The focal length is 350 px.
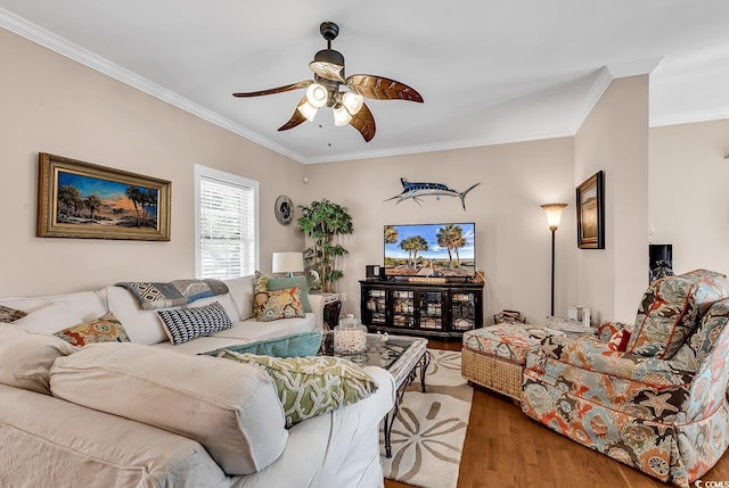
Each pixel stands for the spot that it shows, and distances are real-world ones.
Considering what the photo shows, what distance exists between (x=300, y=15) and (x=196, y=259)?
101 inches

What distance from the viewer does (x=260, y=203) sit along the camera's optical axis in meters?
4.59

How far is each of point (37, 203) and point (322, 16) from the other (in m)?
2.34

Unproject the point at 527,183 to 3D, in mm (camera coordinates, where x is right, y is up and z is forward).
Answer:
(2110, 779, 4484)

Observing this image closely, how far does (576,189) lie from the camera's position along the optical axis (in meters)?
4.03

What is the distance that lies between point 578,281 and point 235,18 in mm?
4230

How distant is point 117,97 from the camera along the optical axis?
9.54ft

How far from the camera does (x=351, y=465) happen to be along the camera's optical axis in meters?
1.30

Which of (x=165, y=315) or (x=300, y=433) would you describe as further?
(x=165, y=315)

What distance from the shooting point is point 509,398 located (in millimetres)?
2764

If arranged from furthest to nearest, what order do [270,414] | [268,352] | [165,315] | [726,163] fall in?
1. [726,163]
2. [165,315]
3. [268,352]
4. [270,414]

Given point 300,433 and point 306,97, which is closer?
point 300,433

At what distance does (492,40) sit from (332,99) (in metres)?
1.23

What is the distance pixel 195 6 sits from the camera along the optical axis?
2135 mm

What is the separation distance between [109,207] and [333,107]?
79.5 inches

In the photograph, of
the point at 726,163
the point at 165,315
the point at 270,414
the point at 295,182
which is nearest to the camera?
the point at 270,414

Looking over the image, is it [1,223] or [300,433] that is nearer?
[300,433]

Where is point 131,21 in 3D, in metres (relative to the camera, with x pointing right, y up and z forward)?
(-1.53, 1.46, 2.28)

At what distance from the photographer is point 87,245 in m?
2.71

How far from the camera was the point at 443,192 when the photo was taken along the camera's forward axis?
16.0ft

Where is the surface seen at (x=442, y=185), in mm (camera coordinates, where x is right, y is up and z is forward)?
(1097, 817, 4883)

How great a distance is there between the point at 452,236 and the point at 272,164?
2.68 metres

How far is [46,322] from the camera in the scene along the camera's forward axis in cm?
203
